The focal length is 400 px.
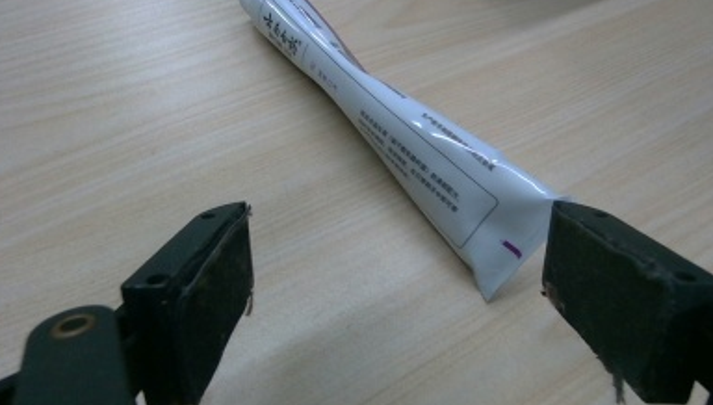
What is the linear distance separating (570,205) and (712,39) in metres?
0.243

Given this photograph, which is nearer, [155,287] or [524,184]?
[155,287]

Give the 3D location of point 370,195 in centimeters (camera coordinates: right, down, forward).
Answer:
(0.6, -0.3, 16.8)

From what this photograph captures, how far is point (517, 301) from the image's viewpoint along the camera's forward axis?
0.146 m

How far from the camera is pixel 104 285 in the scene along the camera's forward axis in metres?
0.142

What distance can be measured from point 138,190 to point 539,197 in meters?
0.150

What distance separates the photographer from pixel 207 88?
0.197m

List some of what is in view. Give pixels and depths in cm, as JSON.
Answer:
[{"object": "toothpaste tube", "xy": [383, 130], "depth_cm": 15.4}]

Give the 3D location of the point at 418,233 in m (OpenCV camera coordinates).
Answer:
(0.025, 0.012, 0.160)

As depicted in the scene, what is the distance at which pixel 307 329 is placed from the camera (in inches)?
5.43

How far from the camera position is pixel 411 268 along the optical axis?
0.497 feet

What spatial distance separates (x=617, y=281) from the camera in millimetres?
74

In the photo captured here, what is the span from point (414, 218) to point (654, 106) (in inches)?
5.89

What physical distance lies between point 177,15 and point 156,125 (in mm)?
84

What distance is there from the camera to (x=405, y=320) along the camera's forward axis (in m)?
0.141

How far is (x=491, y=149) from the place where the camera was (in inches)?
5.41

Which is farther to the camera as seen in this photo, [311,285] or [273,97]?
[273,97]

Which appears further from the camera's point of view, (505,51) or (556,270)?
(505,51)
